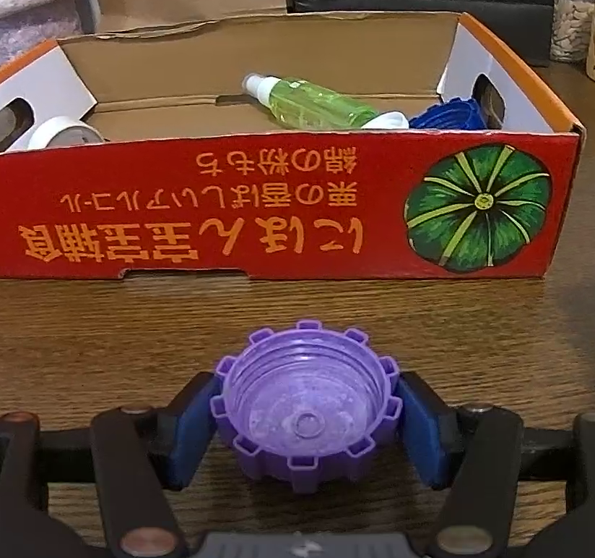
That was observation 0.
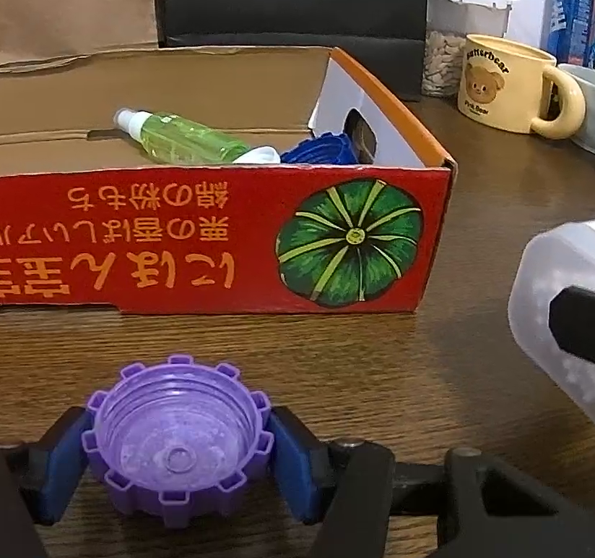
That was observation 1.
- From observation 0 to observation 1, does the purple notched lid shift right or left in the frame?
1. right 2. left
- 2. left
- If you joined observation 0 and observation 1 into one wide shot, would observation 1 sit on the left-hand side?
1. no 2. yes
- 1. no
